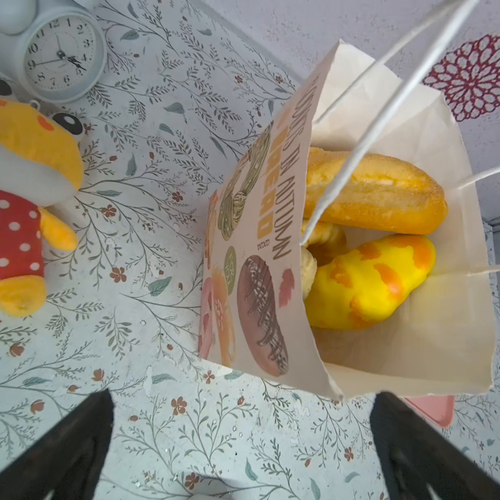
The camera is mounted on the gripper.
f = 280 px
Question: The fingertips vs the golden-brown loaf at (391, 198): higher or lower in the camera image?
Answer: Lower

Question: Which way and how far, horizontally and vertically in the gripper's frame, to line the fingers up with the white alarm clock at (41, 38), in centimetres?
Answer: Left: 19.3 centimeters; up: 13.6 centimeters

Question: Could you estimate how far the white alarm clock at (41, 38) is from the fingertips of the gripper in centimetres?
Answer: 36.4 centimeters

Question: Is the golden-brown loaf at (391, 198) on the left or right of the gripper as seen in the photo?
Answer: Right

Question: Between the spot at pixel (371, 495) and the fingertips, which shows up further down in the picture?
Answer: The spot at pixel (371, 495)

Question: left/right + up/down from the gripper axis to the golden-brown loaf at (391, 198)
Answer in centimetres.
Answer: Right: 11.6 centimeters; up: 2.3 centimeters

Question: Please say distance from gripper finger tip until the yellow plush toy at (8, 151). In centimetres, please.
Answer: 28.4 centimeters

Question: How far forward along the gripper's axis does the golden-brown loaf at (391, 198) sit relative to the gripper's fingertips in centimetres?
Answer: 14.2 centimeters

